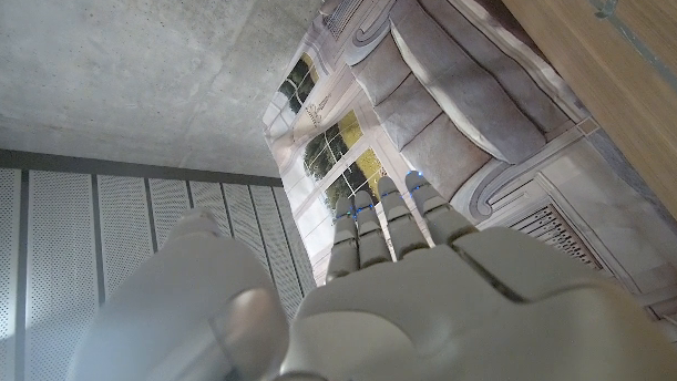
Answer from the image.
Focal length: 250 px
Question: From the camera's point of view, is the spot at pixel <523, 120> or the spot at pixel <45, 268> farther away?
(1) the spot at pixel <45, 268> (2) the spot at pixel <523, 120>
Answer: 1

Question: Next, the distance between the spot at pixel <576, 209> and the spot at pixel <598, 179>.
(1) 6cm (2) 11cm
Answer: 1

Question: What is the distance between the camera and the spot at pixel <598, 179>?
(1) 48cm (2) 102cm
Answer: 1

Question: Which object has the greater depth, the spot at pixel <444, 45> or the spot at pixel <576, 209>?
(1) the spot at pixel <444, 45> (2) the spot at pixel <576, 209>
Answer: 1

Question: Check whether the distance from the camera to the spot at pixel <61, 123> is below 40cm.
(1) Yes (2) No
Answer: 2

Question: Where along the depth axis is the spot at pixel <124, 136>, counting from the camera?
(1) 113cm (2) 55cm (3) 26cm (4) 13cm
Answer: 1

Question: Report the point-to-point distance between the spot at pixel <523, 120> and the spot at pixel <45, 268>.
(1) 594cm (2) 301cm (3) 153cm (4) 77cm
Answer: 3

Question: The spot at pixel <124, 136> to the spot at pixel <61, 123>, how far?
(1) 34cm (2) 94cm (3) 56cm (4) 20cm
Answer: 4

